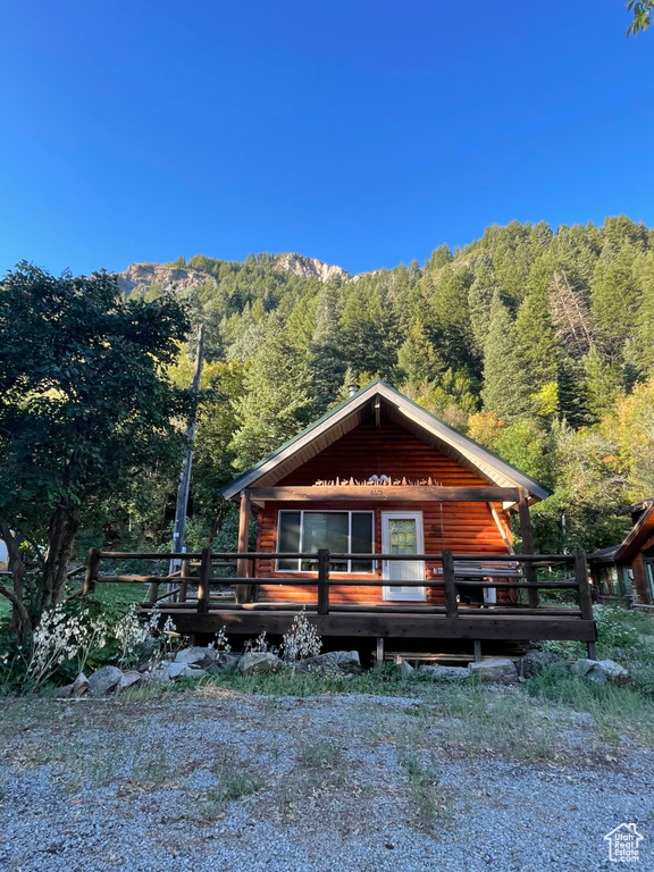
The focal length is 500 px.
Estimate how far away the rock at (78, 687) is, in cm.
562.9
